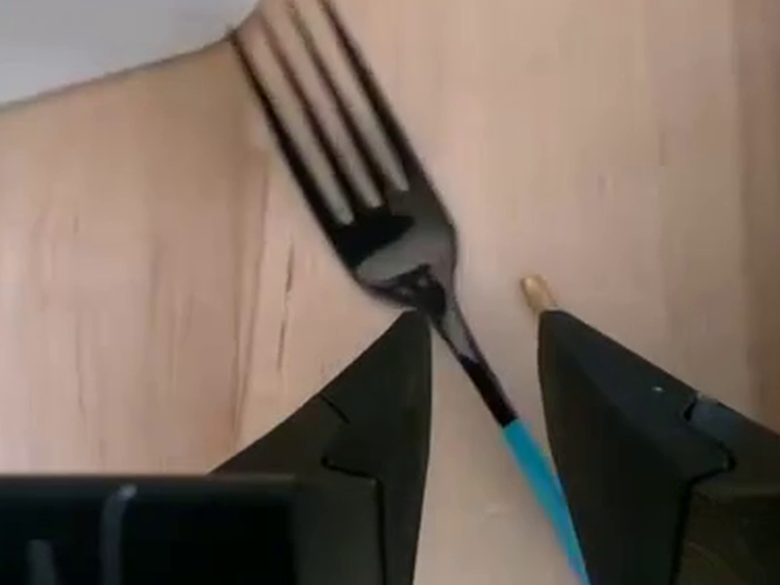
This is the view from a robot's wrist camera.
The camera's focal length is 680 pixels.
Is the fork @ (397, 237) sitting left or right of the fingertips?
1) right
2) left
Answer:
2
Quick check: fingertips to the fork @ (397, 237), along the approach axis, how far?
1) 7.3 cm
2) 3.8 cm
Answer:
2
